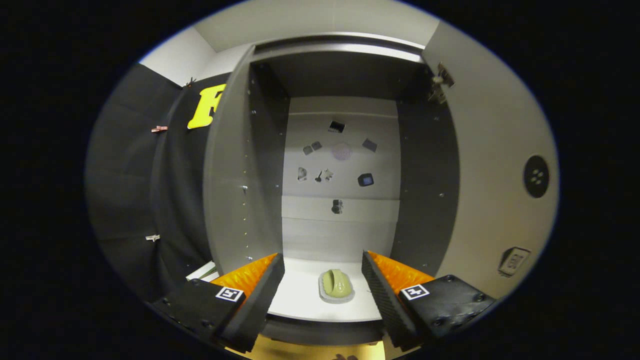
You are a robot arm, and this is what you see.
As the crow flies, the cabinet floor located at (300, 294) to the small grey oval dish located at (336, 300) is 3in.
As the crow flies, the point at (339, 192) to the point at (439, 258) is 13in.
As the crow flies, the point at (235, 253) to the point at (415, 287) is 11in.
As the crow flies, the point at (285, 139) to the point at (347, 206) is 12in.
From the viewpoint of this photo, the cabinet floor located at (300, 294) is 11in away.
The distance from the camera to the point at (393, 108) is 18in.
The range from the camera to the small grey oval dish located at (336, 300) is 11in.
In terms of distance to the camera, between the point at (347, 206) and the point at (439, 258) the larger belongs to the point at (347, 206).
